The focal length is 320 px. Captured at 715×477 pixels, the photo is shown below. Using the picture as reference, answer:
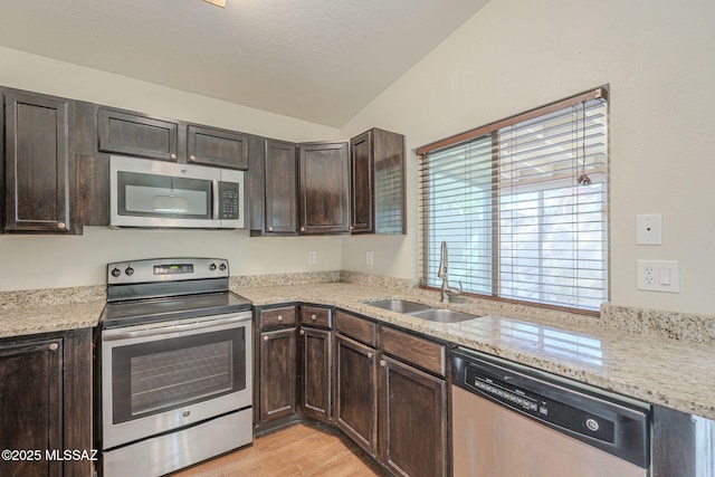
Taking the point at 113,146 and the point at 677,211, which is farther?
the point at 113,146

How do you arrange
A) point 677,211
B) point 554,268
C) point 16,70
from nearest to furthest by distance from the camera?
point 677,211
point 554,268
point 16,70

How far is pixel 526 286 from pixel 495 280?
0.20 meters

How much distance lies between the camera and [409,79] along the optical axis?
2479mm

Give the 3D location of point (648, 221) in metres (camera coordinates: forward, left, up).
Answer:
(1.32, -1.21, 0.07)

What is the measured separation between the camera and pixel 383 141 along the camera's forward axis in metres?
2.42

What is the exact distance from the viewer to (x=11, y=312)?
183 centimetres

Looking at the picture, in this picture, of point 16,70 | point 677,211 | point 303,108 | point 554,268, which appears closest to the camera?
point 677,211

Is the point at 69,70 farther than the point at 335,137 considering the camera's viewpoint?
No

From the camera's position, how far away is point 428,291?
7.79 feet

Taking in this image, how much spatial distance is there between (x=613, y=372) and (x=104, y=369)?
223cm

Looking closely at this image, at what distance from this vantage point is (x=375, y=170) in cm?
238

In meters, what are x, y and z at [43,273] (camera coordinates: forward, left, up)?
(2.02, 2.00, -0.22)

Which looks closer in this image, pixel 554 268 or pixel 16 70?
pixel 554 268

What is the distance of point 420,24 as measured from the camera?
2.05 metres

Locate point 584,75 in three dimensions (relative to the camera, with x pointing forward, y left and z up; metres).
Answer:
(1.51, -1.08, 0.77)

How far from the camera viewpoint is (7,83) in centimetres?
195

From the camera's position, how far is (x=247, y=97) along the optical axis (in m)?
2.68

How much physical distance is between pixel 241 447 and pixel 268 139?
2.21 metres

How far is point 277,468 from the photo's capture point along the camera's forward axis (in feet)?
6.21

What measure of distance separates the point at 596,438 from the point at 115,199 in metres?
2.52

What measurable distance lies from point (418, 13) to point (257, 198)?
1.66m

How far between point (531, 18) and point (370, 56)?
3.41 feet
